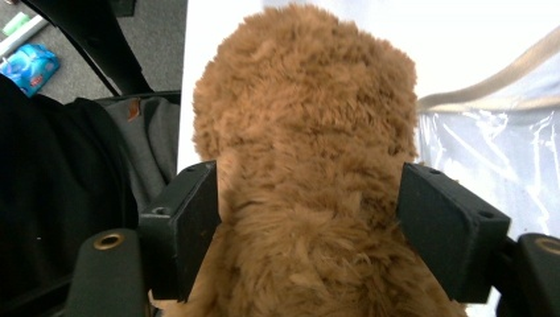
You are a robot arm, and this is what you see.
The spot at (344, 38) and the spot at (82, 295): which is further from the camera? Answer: spot at (344, 38)
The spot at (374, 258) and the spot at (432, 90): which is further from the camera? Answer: spot at (432, 90)
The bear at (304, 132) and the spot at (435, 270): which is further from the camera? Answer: bear at (304, 132)
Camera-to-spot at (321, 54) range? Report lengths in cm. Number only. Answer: 13.1
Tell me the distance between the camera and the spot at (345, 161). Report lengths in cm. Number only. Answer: 11.9
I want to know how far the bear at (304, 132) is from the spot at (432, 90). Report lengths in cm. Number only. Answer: 18.1
